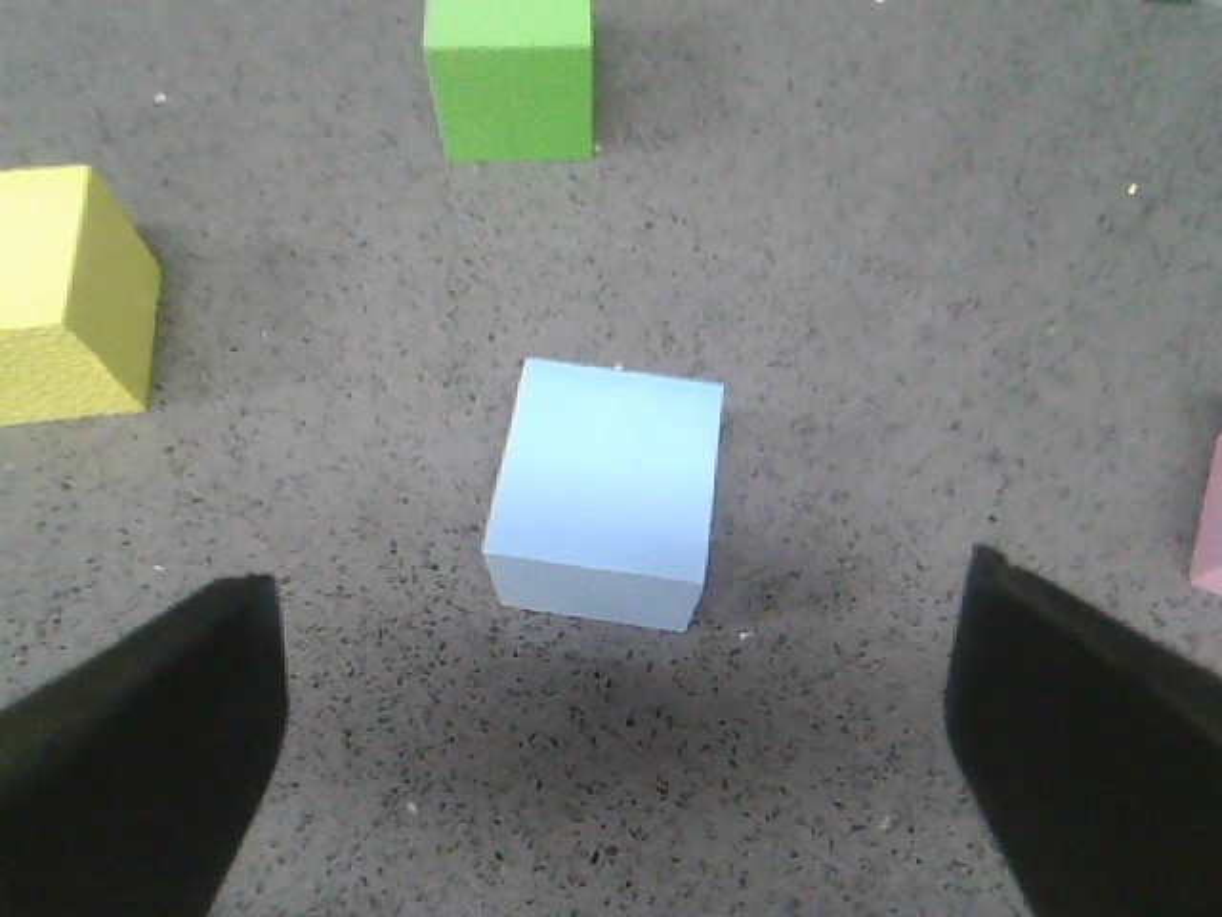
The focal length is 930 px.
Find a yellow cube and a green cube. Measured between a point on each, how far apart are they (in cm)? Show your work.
Yellow cube: pixel (67, 287), depth: about 28.7 cm
Green cube: pixel (506, 77), depth: about 34.8 cm
Difference in the image plane: about 15.3 cm
Depth difference = 34.8 - 28.7 = 6.1 cm
Total distance = sqrt(difference in the image plane^2 + depth difference^2) = sqrt(15.3^2 + 6.1^2) = 16.5 cm
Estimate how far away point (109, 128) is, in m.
0.392
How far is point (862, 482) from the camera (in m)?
0.326
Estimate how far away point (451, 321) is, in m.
0.352
